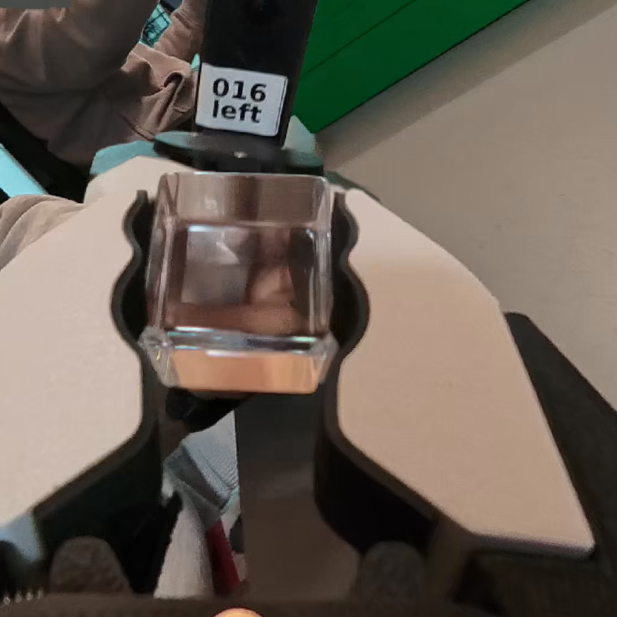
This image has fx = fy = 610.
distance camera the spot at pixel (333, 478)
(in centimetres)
8

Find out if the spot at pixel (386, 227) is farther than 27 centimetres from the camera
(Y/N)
N

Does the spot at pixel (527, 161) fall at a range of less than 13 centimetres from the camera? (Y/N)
N

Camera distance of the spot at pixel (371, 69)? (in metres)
0.47

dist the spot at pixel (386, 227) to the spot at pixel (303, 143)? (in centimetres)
42

